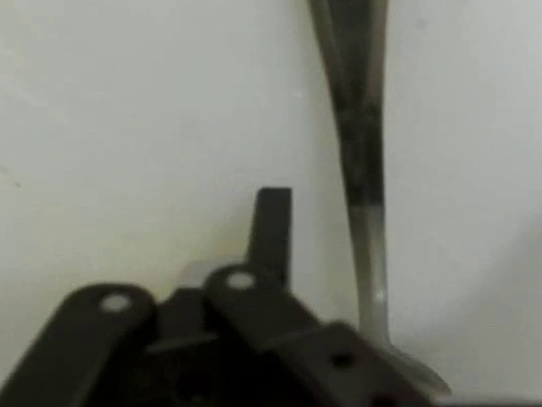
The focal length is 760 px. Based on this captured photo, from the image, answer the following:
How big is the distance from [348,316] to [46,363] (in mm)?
91

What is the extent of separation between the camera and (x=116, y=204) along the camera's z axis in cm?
16.3

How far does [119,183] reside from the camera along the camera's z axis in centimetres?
16.1

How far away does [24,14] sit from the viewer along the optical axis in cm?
14.4

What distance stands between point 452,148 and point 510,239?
0.092ft

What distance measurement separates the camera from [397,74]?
153 millimetres

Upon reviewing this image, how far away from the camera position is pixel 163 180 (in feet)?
0.528

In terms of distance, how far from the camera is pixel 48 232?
16.6 centimetres

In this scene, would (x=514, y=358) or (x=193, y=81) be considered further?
(x=514, y=358)

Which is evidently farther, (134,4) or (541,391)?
(541,391)

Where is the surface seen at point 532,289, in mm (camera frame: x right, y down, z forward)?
(62, 20, 180)

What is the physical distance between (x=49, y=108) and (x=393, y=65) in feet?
0.228

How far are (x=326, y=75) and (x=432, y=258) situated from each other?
0.172ft

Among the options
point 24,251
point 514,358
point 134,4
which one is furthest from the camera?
point 514,358

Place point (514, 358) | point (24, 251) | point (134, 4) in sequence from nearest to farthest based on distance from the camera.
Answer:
1. point (134, 4)
2. point (24, 251)
3. point (514, 358)

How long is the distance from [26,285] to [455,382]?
10.5 centimetres

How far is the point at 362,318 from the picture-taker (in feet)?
0.584

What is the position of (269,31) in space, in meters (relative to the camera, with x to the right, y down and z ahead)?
(0.000, -0.034, 0.148)

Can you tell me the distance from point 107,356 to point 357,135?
0.231ft

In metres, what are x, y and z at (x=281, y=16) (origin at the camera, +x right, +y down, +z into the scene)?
(0.002, -0.037, 0.146)

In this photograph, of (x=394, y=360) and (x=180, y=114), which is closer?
(x=180, y=114)

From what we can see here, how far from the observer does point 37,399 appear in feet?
0.316

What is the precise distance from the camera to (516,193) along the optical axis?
0.550 ft
